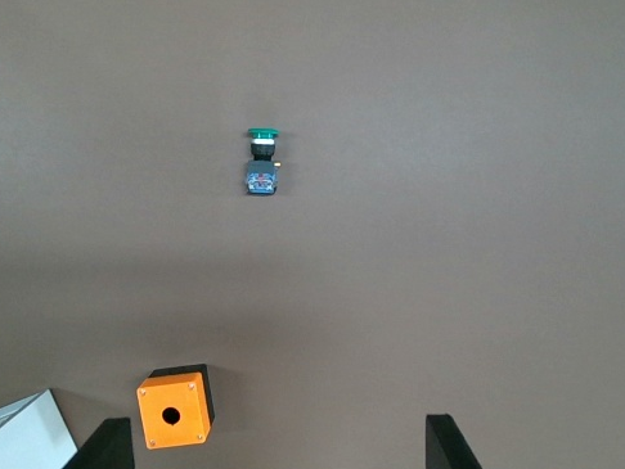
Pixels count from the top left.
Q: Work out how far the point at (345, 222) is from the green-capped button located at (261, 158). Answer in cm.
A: 13.1
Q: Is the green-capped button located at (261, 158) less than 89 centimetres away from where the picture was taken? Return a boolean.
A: True
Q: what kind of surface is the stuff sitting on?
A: a plain grey-brown flat surface
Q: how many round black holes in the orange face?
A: just one
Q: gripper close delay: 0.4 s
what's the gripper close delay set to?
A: It's set to 0.4 s.
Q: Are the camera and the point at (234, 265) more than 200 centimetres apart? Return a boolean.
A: False
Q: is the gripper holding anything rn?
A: No, there's nothing between the jaws.
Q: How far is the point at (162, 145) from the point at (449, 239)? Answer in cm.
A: 37.9
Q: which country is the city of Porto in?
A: Porto is in Portugal.
